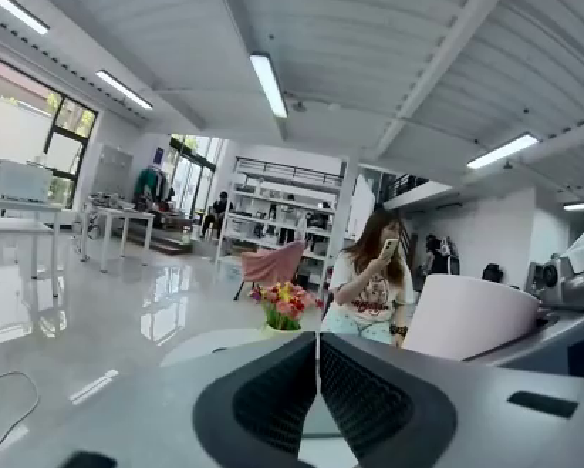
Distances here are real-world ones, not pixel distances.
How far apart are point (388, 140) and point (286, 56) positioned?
2.015 meters

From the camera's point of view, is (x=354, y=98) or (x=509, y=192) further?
(x=509, y=192)

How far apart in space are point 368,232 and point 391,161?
3.426m

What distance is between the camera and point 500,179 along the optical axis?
10.086 feet

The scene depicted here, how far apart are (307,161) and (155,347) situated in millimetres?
5209

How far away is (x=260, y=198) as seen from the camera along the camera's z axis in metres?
3.683

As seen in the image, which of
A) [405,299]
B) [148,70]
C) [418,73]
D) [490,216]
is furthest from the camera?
[490,216]

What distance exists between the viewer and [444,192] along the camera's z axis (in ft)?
14.753

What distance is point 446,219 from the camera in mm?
5406

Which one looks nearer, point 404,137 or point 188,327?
point 188,327

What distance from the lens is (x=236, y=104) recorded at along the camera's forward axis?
10.868 feet

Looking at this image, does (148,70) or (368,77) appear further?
(148,70)

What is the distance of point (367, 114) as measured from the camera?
9.043 feet

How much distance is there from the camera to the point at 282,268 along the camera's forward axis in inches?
98.41

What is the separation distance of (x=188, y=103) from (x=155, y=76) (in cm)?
85.2

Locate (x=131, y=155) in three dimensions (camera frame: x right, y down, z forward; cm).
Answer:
(-360.8, -169.9, 411.8)

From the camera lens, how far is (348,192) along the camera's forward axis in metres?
3.830

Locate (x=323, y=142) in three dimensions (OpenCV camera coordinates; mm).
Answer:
(598, -1808, 4028)

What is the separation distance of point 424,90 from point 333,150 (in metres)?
2.375

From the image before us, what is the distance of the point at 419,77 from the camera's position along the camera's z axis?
173.5cm

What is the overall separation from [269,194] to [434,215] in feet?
17.625

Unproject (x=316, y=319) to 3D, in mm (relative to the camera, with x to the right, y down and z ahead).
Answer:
(272, 1009, 2433)

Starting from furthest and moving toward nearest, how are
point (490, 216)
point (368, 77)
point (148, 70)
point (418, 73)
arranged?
point (490, 216), point (148, 70), point (368, 77), point (418, 73)
